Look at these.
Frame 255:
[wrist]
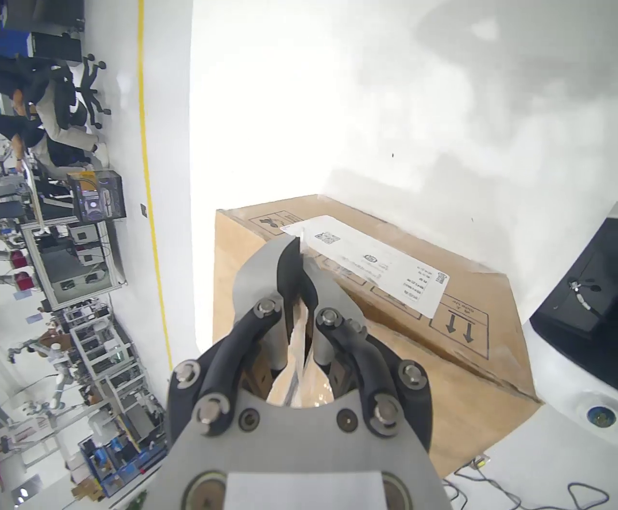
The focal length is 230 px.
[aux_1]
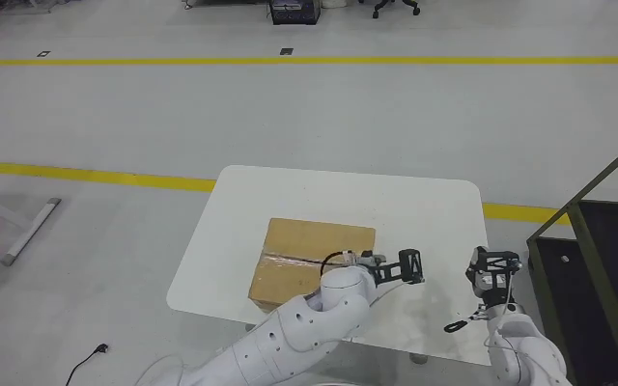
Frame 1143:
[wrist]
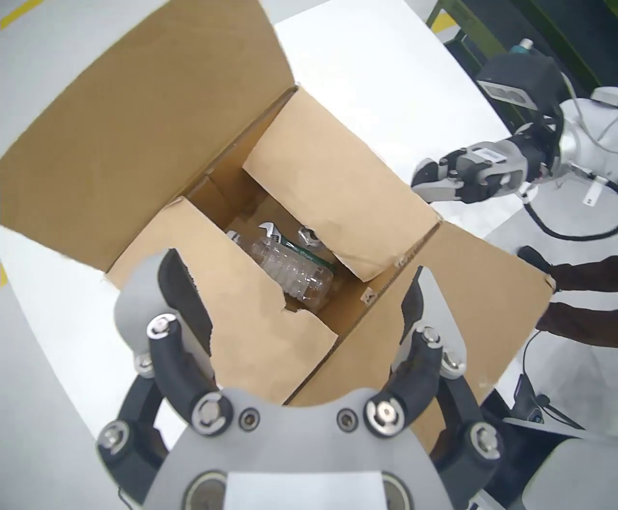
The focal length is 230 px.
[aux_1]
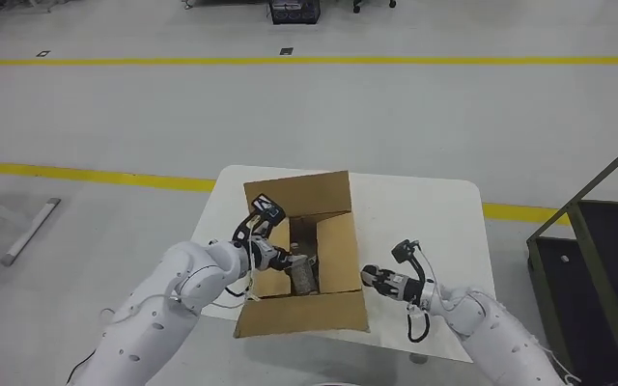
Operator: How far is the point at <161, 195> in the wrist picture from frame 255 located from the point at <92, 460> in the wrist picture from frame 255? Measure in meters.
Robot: 6.38 m
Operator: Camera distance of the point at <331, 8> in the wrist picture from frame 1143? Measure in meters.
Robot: 0.45 m
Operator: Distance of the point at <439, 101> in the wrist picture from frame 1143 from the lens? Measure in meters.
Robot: 0.45 m
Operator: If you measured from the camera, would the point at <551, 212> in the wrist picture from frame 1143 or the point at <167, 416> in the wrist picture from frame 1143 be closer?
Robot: the point at <167, 416> in the wrist picture from frame 1143
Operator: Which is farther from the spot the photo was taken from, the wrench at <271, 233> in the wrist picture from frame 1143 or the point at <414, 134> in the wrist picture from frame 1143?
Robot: the point at <414, 134> in the wrist picture from frame 1143
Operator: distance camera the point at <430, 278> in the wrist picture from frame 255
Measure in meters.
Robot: 0.18 m
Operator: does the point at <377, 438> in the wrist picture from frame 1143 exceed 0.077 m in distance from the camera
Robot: nope
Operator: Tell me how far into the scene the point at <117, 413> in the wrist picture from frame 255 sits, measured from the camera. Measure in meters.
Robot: 4.06 m
